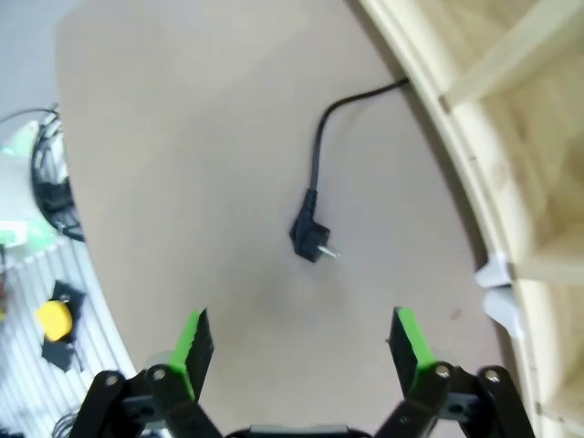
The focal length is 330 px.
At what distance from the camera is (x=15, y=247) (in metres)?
0.423

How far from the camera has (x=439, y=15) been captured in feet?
0.989

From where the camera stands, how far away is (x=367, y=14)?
368mm

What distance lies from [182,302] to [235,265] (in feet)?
0.228

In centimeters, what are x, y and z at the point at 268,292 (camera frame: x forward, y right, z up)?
(32.9, -2.4, -6.7)

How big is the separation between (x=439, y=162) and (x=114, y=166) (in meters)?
0.371

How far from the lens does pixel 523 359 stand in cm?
29.2

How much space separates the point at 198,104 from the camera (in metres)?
0.342

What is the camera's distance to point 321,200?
34.1 cm

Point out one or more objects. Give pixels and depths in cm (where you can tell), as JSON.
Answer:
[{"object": "plug", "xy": [311, 241], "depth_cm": 30.4}, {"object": "cable", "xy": [317, 155]}]

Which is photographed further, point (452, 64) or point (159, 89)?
point (159, 89)

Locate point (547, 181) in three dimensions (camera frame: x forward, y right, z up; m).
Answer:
(0.290, 0.285, 0.050)

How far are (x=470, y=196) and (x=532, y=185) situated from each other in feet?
0.254

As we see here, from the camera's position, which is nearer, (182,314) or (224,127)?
(182,314)

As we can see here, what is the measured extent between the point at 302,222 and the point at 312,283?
6.6cm

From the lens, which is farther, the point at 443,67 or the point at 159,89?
the point at 159,89

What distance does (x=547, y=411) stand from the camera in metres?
0.259

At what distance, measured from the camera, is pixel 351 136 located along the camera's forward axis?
350 mm
